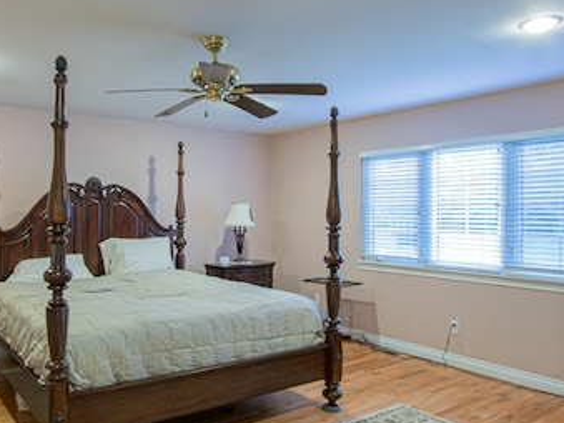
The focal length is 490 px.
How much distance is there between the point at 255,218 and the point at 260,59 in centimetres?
335

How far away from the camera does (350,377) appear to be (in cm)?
438

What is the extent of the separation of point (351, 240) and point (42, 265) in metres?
3.29

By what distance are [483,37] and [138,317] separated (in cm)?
264

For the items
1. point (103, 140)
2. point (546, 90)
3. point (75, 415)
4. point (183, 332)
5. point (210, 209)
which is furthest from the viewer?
point (210, 209)

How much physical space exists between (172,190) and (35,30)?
3.15 meters

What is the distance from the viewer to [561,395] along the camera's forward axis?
418 centimetres

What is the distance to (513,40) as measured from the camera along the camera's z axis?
3212mm

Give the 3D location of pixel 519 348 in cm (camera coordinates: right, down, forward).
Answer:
(191, 113, 445)

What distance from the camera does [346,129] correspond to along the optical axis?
574 centimetres

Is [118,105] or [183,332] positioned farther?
[118,105]

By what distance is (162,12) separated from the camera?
248cm

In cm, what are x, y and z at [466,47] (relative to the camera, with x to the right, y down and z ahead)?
(113, -103, 330)

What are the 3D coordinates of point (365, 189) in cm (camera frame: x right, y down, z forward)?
(87, -25, 561)

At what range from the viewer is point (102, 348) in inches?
102

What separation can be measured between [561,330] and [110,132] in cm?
446

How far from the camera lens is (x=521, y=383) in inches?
173

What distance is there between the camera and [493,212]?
15.3 ft

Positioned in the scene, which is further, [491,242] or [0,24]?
[491,242]

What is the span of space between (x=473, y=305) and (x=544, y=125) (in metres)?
1.63

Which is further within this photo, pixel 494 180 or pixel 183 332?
pixel 494 180

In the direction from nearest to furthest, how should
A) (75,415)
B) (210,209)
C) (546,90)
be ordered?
(75,415), (546,90), (210,209)

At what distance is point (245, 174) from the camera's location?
21.1ft
